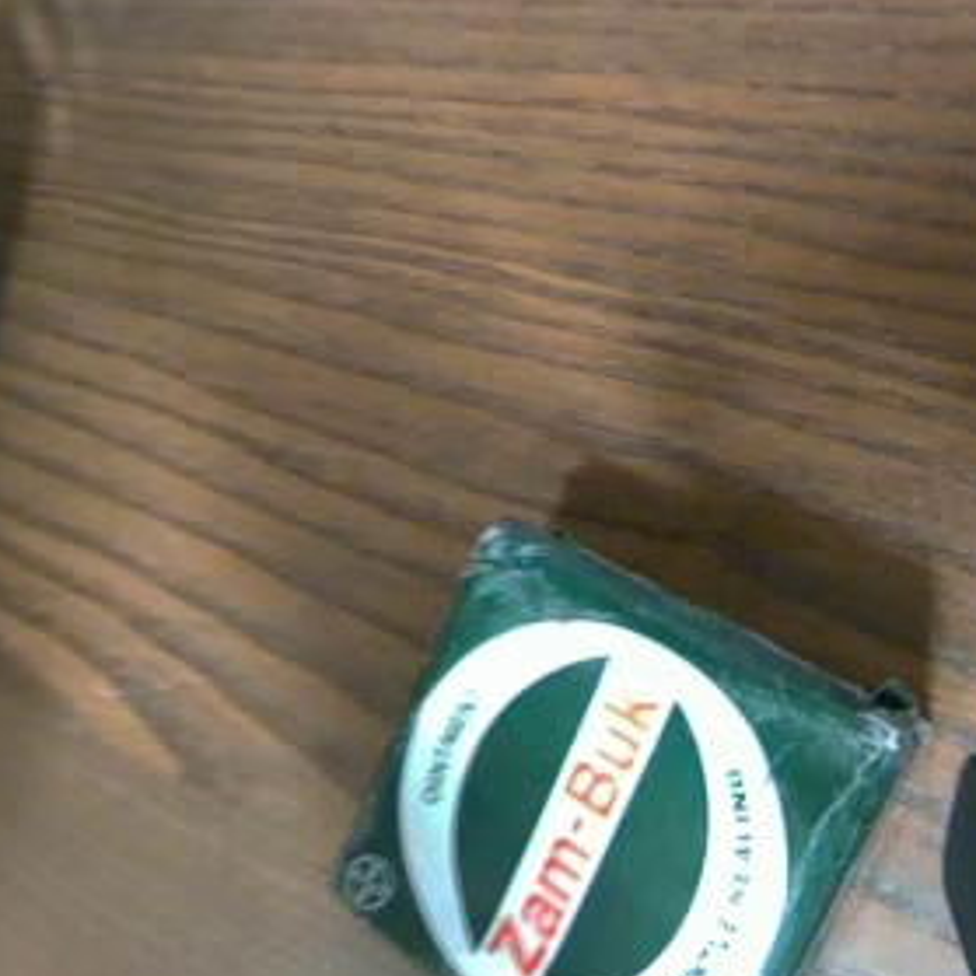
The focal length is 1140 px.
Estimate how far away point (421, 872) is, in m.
0.163
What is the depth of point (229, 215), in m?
0.225
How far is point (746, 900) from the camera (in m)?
0.138
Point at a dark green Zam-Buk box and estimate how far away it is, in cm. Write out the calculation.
Location: (638, 774)
Opposite edges: (398, 735), (821, 929)
Size in pixels = sqrt((821 - 398)^2 + (929 - 735)^2) = 465 px
True size: about 6.1 cm
Distance from the camera = focal length * true size / size in pixels = 1140 * 6.1 / 465 = 15.0 cm
